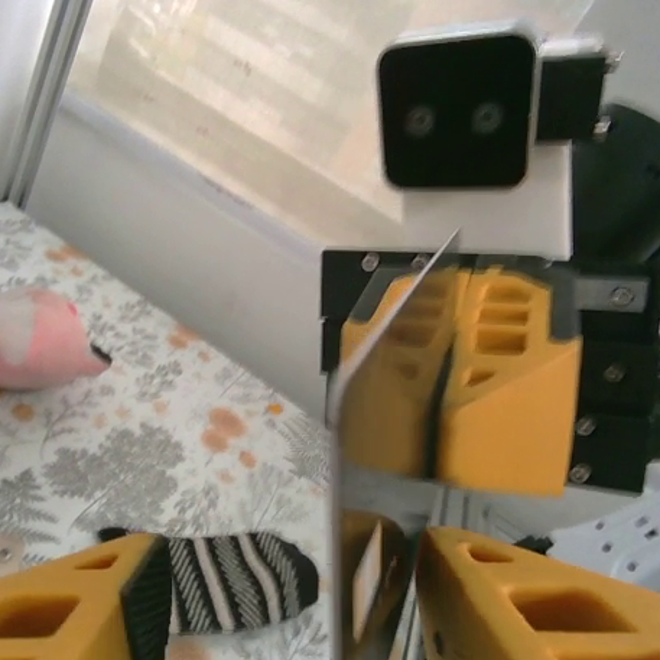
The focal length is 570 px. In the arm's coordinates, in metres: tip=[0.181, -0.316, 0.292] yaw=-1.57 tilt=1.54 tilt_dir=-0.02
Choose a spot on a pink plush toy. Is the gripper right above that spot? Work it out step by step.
Pink plush toy: at (20, 340)
Going straight down, the gripper lands at: (291, 558)
Error right in the picture ≈ -0.135 m
Error up in the picture ≈ 0.339 m
Picture right, in the arm's axes = (cos(yaw), sin(yaw)) = (cos(-1.57), sin(-1.57)) = (0.001, -1.000)
Picture up, in the arm's axes = (-sin(yaw), cos(yaw)) = (1.000, 0.001)
Move = error right · picture right + error up · picture up = -0.135 · (0.001, -1.000) + 0.339 · (1.000, 0.001) = (0.339, 0.135) m
Goal = tip + move = (0.181, -0.316) + (0.339, 0.135) = (0.520, -0.181) m
Length of the move = √(0.339² + 0.135²) = 0.365 m
Lined up (within 0.02 m)? 0.365 ≥ 0.02, so no
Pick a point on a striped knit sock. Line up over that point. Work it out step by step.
Striped knit sock: at (249, 581)
Going straight down, the gripper lands at: (291, 558)
Error right in the picture ≈ 0.101 m (measured parallel to the ground, though from here the point appears left of the landing spot)
Error up in the picture ≈ 0.239 m (measured parallel to the ground, though from here the point appears below the landing spot)
Picture right, in the arm's axes = (cos(yaw), sin(yaw)) = (cos(-1.57), sin(-1.57)) = (0.001, -1.000)
Picture up, in the arm's axes = (-sin(yaw), cos(yaw)) = (1.000, 0.001)
Move = error right · picture right + error up · picture up = 0.101 · (0.001, -1.000) + 0.239 · (1.000, 0.001) = (0.239, -0.101) m
Goal = tip + move = (0.181, -0.316) + (0.239, -0.101) = (0.420, -0.417) m
Length of the move = √(0.239² + (-0.101)²) = 0.259 m
Lined up before the move (within 0.02 m)? 0.259 ≥ 0.02, so no
